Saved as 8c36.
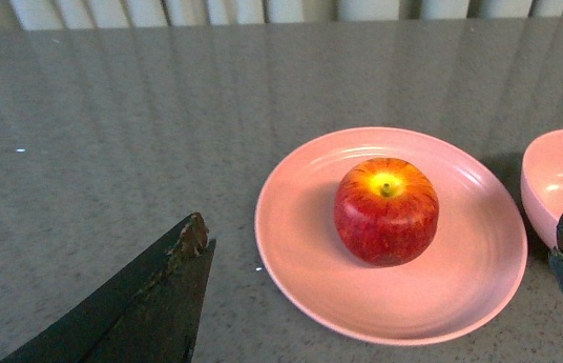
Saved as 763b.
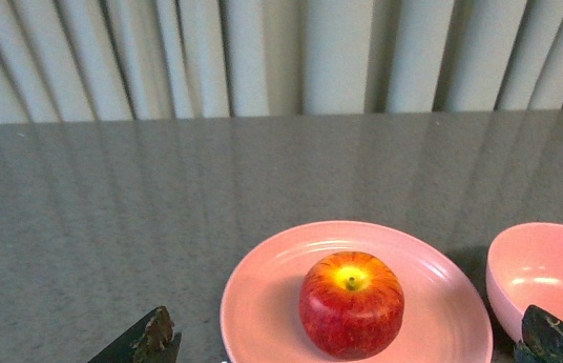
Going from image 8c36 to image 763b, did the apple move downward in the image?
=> yes
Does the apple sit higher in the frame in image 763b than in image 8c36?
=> no
